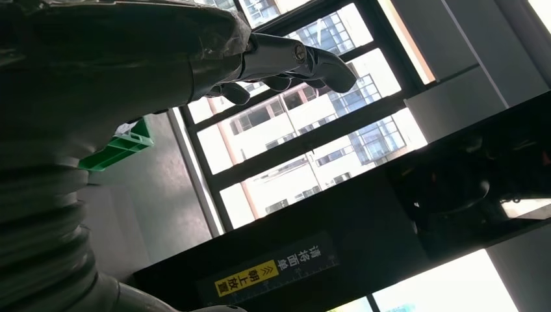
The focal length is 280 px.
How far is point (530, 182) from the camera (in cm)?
31.1
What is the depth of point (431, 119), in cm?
162.4
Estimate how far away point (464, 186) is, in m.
0.322
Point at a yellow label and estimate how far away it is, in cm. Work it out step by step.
Position in the image: (264, 271)
Opposite edges: (217, 289), (276, 266)
Apparent span = √((276 - 217)² + (289 - 266)²) = 63 px
Real span ≈ 8.2 cm
Distance from the camera = focal length × real span / apparent span = 280 × 8.2 / 63 = 36.4 cm
